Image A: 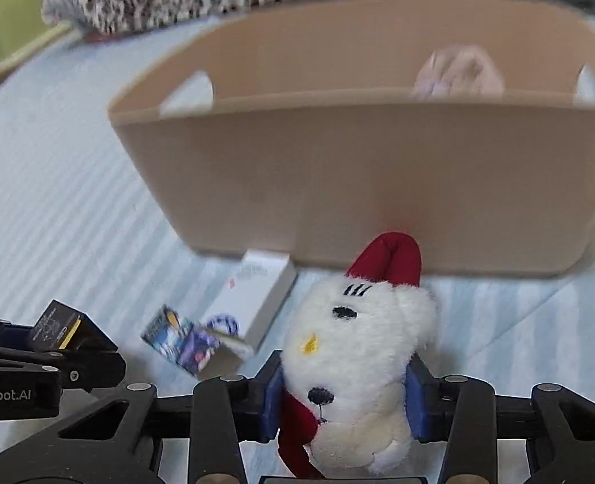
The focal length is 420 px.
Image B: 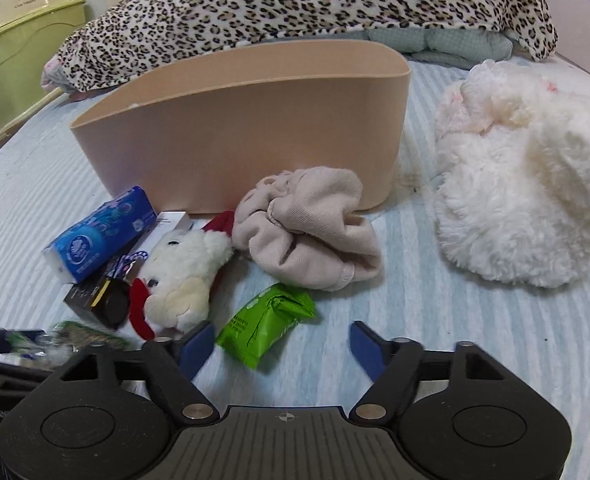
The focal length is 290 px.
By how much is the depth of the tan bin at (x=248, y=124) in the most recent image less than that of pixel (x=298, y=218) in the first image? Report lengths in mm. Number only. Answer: 47
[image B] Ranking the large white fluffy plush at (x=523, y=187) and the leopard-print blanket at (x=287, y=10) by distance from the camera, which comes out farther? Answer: leopard-print blanket
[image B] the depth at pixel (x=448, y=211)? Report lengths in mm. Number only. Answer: 180
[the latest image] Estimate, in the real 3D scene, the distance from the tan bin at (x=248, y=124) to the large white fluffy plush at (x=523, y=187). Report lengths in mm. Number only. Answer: 186
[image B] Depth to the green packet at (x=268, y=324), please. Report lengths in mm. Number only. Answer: 156
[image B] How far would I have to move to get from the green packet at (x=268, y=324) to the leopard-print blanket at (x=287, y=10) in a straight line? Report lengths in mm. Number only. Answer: 648
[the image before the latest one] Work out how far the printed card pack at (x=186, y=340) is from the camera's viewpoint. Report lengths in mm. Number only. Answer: 210
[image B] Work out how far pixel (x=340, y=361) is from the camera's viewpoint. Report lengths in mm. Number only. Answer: 159
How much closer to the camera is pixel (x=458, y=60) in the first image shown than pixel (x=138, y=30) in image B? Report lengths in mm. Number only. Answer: 283
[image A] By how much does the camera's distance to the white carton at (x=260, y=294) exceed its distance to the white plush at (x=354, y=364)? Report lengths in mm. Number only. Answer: 121
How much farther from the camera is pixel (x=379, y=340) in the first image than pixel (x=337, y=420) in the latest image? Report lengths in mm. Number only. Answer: 60
